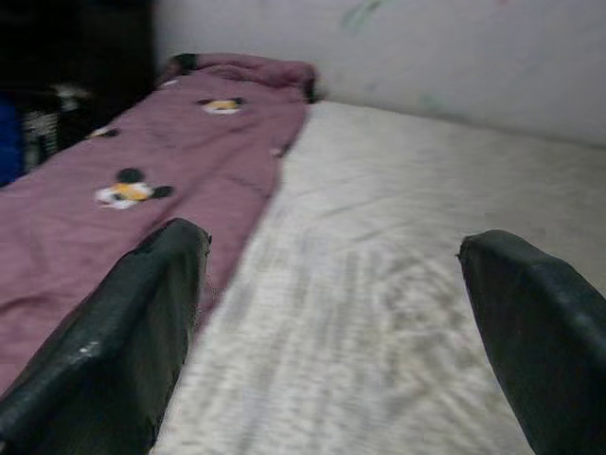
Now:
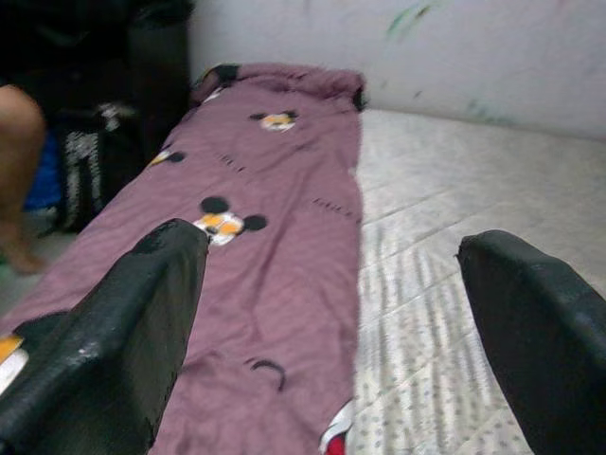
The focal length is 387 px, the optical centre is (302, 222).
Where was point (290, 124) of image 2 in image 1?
[234, 110]
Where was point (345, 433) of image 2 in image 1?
hidden
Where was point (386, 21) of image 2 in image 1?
[339, 15]
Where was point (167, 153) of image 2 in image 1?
[104, 129]
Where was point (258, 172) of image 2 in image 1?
[185, 149]
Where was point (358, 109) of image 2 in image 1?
[309, 100]
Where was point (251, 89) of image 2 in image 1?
[207, 77]
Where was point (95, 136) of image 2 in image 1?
[51, 116]
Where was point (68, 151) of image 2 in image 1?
[25, 129]
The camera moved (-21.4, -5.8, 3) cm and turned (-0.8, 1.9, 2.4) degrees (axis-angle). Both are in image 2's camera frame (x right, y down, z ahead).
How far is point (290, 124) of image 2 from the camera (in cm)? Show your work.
Match in image 1: (234, 110)
Lens distortion: small
With the camera's turn undone = (234, 110) rotated by (0.8, -1.9, -2.4) degrees = (216, 107)
Shift in x = 216 − 290 = -74 px
Pixels from centre = 216 − 302 = -86 px
Depth = (focal length × move right − pixels from centre × move ahead) ÷ shift = (387 × (-21.4) − (-86) × 3) ÷ (-74) = (-8281.8 − (-258)) ÷ (-74) = -8023.8 ÷ (-74) = 108.4 cm
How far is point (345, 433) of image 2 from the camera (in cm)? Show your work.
Match in image 1: hidden, so can't triangulate
Depth by eye ≈ 41.8 cm
